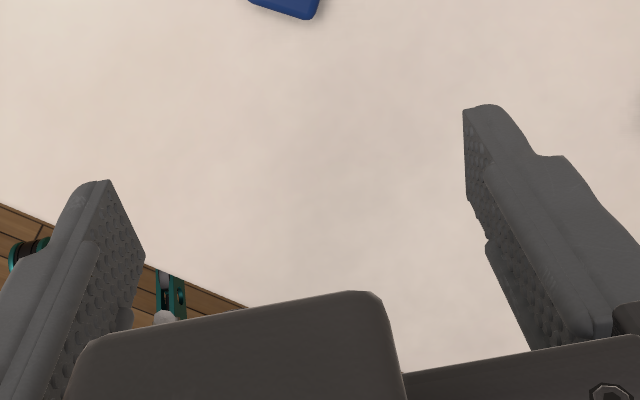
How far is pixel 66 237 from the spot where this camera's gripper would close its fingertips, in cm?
5.9

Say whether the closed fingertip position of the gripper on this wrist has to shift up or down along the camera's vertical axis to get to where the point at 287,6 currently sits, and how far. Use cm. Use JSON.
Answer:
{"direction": "up", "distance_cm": 11.0}

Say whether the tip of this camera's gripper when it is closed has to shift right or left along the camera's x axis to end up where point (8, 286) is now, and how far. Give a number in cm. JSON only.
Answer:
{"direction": "left", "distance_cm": 5.9}

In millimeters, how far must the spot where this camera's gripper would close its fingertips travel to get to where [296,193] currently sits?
267

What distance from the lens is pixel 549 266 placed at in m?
0.098

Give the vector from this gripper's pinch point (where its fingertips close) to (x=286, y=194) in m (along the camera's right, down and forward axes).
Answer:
(-0.018, 0.000, 0.266)

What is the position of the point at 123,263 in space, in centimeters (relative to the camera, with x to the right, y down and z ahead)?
(-5.2, 1.7, 15.1)

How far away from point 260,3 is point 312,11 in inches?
1.22

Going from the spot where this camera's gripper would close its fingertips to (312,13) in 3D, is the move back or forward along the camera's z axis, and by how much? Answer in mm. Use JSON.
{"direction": "forward", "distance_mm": 180}

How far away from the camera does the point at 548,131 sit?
1.341 feet

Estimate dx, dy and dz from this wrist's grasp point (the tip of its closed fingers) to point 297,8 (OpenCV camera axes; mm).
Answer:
(-6, -109, 177)

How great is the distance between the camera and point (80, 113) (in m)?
0.377

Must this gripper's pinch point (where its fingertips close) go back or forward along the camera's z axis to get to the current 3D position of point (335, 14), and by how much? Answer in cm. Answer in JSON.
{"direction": "forward", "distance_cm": 19.3}

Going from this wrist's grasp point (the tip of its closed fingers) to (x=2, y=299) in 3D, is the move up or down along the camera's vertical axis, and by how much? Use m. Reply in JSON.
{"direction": "down", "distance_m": 0.024}

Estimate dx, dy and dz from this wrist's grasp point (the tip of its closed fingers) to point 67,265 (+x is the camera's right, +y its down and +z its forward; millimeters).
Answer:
(-48, 18, -35)

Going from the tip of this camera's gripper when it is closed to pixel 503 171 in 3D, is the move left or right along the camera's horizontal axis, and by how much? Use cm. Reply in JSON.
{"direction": "right", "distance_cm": 4.7}

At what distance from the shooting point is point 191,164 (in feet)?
1.327

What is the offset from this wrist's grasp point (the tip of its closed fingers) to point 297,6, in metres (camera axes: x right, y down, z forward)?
(-0.006, -0.110, 0.176)
